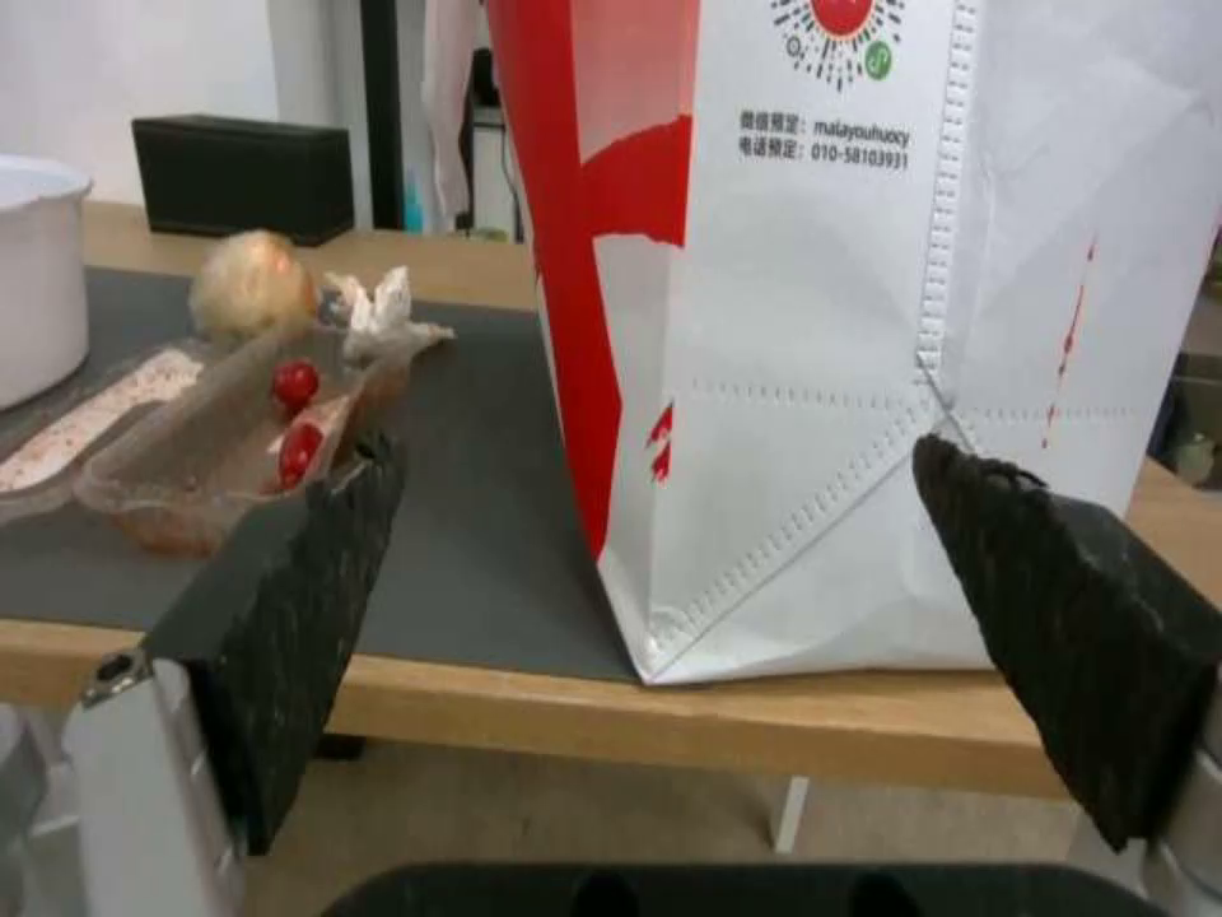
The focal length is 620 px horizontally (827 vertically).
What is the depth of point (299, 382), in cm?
39.6
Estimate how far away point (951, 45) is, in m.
0.205
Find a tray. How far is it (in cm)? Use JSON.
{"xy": [192, 466], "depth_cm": 35.9}
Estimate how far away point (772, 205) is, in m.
0.214
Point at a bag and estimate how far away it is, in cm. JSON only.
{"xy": [838, 231], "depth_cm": 21.7}
